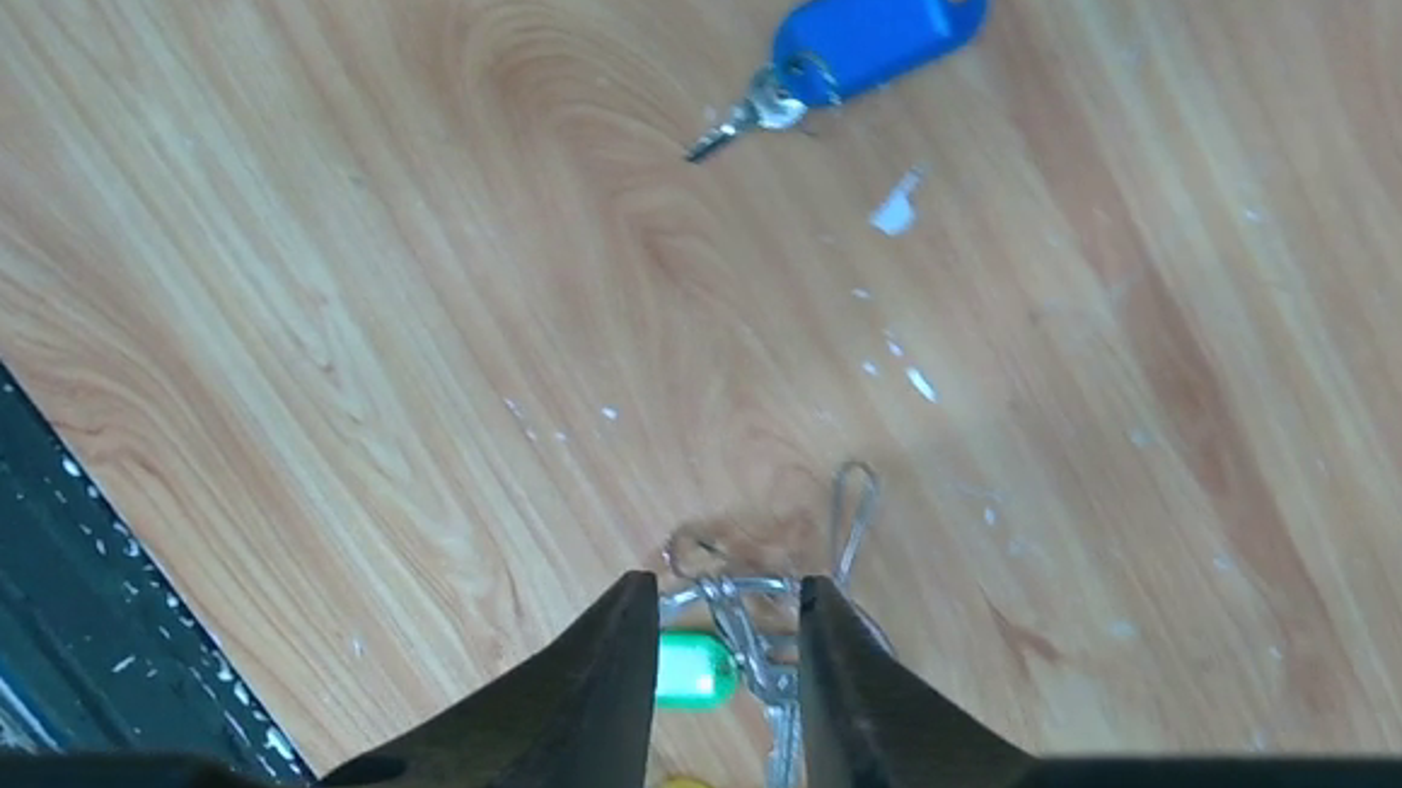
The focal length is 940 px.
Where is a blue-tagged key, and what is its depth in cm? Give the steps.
Position in the image: (895, 20)
Endpoints: (805, 2), (851, 98)
Size in pixels = sqrt((851 - 805)^2 + (98 - 2)^2) = 106 px
True size ≈ 2.3 cm
Depth = focal length * true size / size in pixels = 940 * 2.3 / 106 = 20.4 cm
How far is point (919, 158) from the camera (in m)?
0.217
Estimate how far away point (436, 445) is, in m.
0.247
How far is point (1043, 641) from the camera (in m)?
0.246
